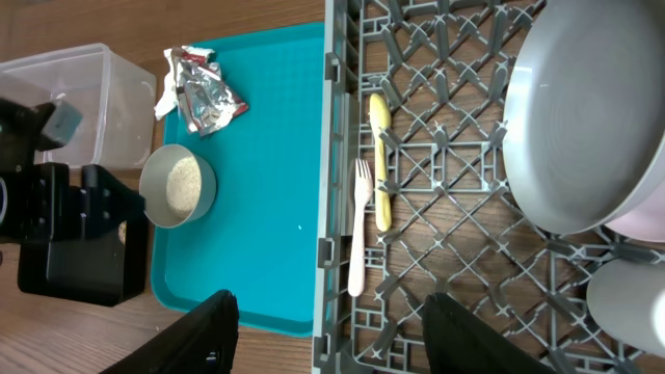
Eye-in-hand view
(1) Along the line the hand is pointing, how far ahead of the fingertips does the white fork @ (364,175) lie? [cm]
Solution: 28.6 centimetres.
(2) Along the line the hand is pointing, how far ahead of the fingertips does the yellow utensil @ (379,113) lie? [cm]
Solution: 31.2 centimetres.
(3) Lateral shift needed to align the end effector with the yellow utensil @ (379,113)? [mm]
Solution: 55 millimetres to the right.
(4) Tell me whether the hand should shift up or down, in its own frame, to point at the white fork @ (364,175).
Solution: Down.
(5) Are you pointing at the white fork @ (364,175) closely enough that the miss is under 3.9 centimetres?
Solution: No.
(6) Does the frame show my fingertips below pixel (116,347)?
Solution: No.
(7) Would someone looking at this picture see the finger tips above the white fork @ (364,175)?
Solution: No.
